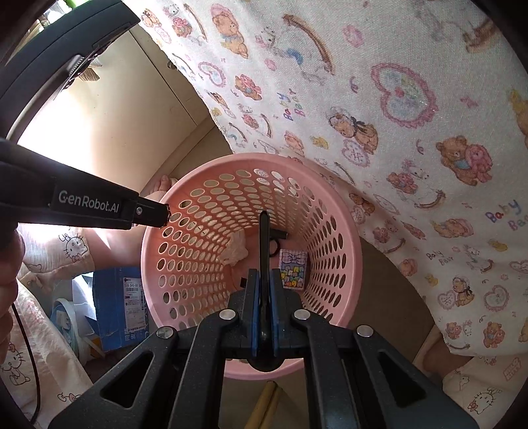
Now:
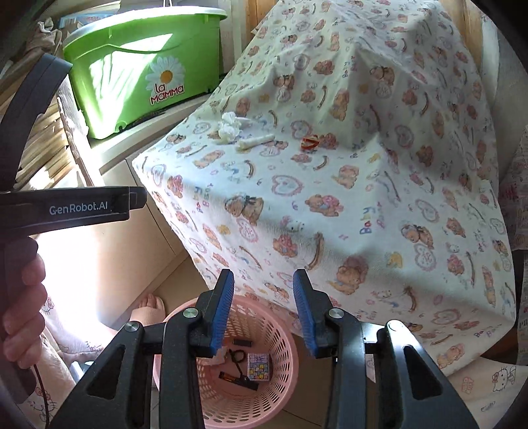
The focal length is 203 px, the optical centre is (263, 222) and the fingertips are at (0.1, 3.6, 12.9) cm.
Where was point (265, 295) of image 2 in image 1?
[322, 152]
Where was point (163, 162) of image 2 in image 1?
out of view
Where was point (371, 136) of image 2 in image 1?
out of view
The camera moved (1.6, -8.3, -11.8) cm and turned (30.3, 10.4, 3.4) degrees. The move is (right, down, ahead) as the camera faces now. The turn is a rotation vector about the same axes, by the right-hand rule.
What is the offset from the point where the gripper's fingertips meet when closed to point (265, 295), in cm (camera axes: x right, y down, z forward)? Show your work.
Match in image 1: (322, 152)
Lens distortion: too large to triangulate
Depth by eye ≈ 30.7 cm
Right of the camera ≈ 0.2 cm
Down from the camera ≈ 11.6 cm
Offset = (right, down, depth) - fingertips = (0.2, 11.6, 30.7) - (0.1, 3.6, 12.9) = (0.1, 8.0, 17.8) cm
Is that point where the fingertips would close? no
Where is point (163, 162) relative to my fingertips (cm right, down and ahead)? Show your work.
Match in image 1: out of view, so can't triangulate
Depth by eye ≈ 24.7 cm
Right of the camera ≈ -13.8 cm
Down from the camera ≈ -8.2 cm
Offset = (right, down, depth) - fingertips = (-13.8, -8.2, 24.7) - (0.1, 3.6, 12.9) = (-13.9, -11.8, 11.8) cm
Is that point where the fingertips would close? no
